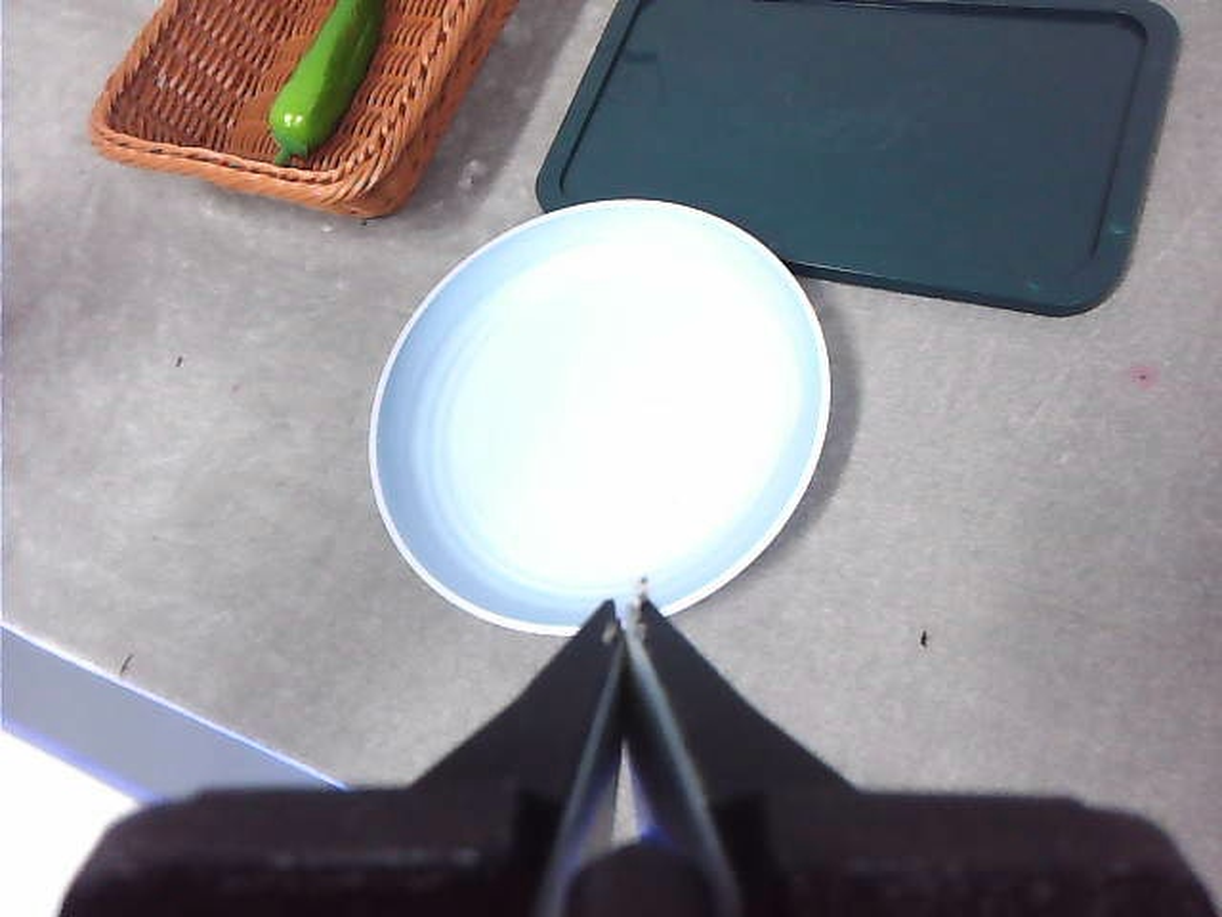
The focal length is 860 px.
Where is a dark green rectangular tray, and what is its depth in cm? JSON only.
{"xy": [871, 144], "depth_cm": 39.4}
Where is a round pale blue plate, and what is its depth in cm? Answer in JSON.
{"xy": [602, 411], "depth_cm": 38.2}
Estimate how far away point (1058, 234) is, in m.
0.356
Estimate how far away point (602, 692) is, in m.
0.099
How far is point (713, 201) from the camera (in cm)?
40.6
